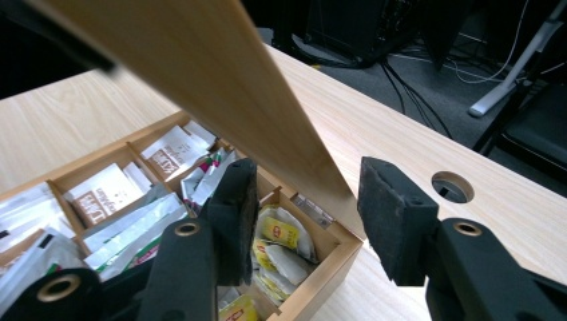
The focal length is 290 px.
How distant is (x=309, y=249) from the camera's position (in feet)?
0.799

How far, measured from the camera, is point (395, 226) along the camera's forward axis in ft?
0.249

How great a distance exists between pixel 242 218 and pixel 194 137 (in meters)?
0.240

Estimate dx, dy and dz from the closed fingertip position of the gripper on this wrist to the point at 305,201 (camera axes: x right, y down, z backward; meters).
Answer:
(0.010, 0.028, -0.130)

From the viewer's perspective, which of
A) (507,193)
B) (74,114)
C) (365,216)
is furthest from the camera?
(74,114)

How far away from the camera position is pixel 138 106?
437mm

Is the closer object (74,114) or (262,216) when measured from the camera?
(262,216)

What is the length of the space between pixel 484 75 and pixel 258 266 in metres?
2.032

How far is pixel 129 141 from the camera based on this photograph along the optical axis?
0.917ft

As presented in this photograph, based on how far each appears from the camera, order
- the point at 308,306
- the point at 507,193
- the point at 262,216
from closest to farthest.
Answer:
the point at 308,306 < the point at 262,216 < the point at 507,193

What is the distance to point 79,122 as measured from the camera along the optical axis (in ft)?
1.334

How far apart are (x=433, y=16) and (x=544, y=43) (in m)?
0.548

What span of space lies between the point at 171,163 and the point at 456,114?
1.580 meters

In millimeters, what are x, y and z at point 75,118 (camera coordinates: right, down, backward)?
(-296, -60, -412)

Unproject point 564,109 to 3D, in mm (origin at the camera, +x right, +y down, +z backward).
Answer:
(803, -146, -823)

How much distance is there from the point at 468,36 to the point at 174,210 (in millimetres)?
2218

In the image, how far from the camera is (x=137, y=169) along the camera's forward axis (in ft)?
0.940

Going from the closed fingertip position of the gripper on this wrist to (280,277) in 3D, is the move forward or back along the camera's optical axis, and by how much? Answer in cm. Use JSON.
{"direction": "forward", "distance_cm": 11.2}

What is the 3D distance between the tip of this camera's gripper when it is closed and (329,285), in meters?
0.138

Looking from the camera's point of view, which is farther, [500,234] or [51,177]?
[500,234]

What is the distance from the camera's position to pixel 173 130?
0.304 meters

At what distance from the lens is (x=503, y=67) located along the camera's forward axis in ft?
5.463

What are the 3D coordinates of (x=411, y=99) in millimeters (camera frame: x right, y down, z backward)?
(685, -324, -1549)

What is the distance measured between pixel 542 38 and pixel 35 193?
6.355 feet

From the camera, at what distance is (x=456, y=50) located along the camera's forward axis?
1898mm

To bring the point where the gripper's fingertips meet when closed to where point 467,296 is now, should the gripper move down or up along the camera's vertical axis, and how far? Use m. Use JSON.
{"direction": "down", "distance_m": 0.018}

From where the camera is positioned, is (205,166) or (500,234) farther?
(500,234)
